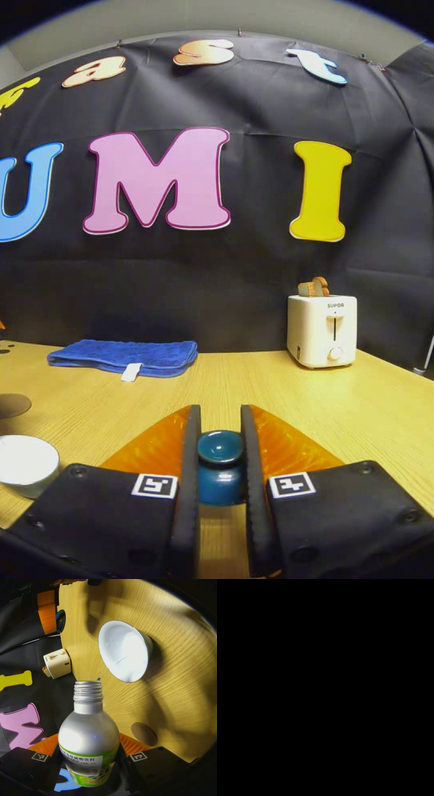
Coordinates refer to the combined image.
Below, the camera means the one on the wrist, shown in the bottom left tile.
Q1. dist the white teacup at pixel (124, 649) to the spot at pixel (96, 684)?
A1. I get 7.1 cm.

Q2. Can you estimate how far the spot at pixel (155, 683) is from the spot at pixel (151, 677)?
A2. The distance is about 1.3 cm.

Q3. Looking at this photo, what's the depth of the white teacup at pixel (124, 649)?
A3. The depth is 12.0 cm.

